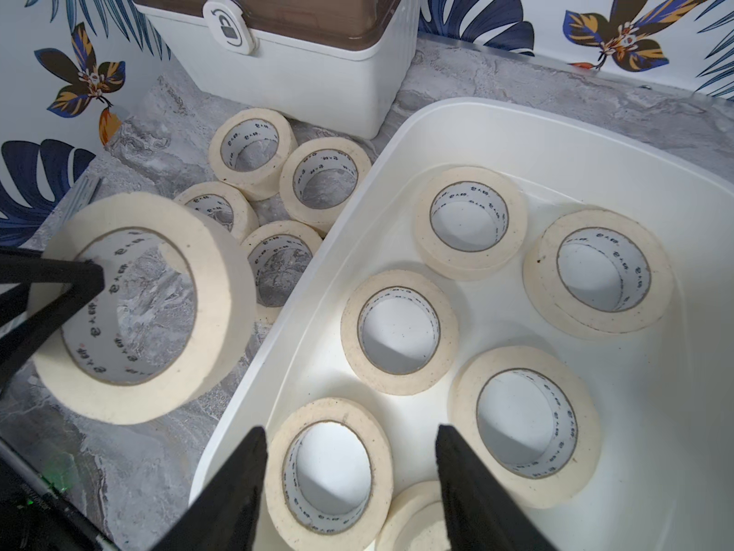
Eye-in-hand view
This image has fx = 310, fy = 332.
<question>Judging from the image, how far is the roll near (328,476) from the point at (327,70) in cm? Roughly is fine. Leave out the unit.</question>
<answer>40</answer>
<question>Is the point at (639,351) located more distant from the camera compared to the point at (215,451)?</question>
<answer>Yes</answer>
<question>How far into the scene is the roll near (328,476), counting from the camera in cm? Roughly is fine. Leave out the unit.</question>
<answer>30</answer>
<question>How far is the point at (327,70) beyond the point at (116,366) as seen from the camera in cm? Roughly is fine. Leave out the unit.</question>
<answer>17</answer>
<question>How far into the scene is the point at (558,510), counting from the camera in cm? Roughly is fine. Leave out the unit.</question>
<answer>28</answer>
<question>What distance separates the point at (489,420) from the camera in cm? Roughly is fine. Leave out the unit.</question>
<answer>31</answer>
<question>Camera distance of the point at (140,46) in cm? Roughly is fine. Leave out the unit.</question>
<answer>53</answer>
